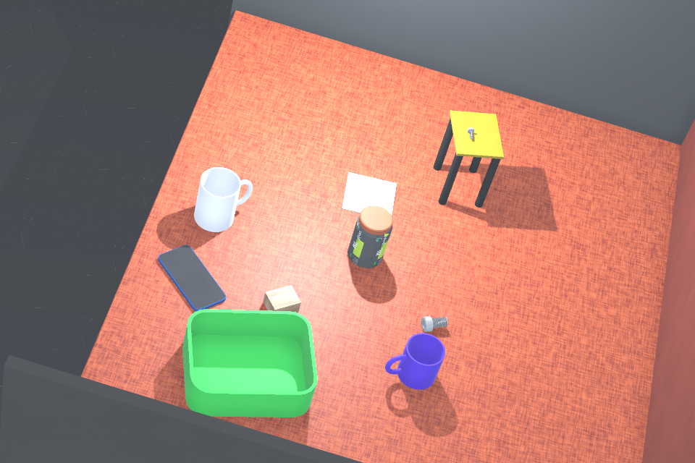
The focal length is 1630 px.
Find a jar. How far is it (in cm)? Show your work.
Location: (370, 236)
Endpoints: (361, 267), (379, 207)
Apparent size = sqrt((379 - 361)^2 + (267 - 207)^2) = 63 px
Actual size ≈ 13.2 cm
Distance from the camera = focal length * actual size / apparent size = 1630 * 13.2 / 63 = 341.5 cm
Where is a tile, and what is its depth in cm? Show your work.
Location: (368, 193)
Endpoints: (345, 191), (393, 199)
Apparent size = sqrt((393 - 345)^2 + (199 - 191)^2) = 49 px
Actual size ≈ 10.2 cm
Distance from the camera = focal length * actual size / apparent size = 1630 * 10.2 / 49 = 339.3 cm
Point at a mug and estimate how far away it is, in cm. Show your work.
Location: (218, 199)
Endpoints: (201, 227), (233, 172)
Apparent size = sqrt((233 - 201)^2 + (227 - 172)^2) = 64 px
Actual size ≈ 12.9 cm
Distance from the camera = focal length * actual size / apparent size = 1630 * 12.9 / 64 = 328.5 cm
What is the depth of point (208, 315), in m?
3.073
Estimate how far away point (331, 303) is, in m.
3.231
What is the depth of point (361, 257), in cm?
327.5
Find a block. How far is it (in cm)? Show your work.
Location: (282, 299)
Endpoints: (264, 297), (299, 299)
Apparent size = sqrt((299 - 264)^2 + (299 - 297)^2) = 35 px
Actual size ≈ 6.8 cm
Distance from the camera = focal length * actual size / apparent size = 1630 * 6.8 / 35 = 316.7 cm
